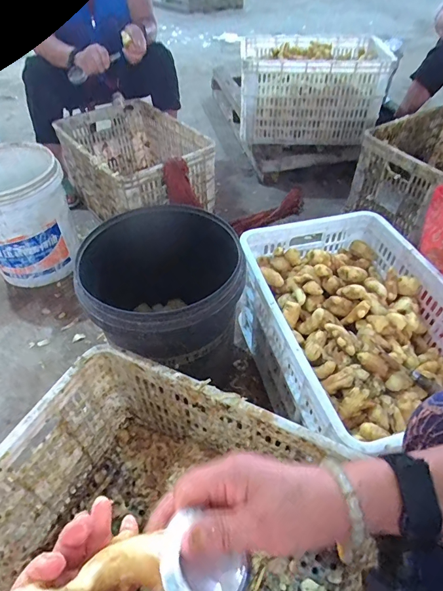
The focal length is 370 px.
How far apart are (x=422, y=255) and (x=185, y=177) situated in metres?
0.644

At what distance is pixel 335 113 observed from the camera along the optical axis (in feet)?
4.202

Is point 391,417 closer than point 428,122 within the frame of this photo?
Yes

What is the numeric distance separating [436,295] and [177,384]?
0.553 meters

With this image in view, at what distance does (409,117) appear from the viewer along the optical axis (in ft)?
3.993

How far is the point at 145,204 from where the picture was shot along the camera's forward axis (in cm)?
108.5

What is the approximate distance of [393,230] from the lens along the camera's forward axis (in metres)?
0.830

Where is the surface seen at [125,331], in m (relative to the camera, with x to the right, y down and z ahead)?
(-0.155, 0.059, 0.598)

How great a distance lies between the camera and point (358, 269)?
2.691 feet

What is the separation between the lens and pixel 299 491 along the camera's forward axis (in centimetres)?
24.3

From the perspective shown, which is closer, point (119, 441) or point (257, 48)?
point (119, 441)

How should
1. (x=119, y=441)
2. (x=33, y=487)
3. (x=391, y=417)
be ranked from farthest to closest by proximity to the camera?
(x=119, y=441) → (x=391, y=417) → (x=33, y=487)

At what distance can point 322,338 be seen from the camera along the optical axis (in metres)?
0.730

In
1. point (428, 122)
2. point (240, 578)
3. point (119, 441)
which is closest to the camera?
point (240, 578)

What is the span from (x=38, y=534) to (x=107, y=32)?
1367mm

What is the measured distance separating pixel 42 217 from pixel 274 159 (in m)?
0.854

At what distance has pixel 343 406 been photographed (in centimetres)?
65.0

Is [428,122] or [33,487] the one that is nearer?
[33,487]

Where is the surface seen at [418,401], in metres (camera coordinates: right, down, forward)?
(0.356, 0.191, 0.669)

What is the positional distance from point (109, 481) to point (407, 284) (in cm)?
73.3

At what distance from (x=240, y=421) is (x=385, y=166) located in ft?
3.030

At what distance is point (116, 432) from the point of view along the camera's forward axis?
30.69 inches

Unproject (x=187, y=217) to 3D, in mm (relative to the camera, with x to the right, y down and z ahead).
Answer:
(-72, -163, 771)
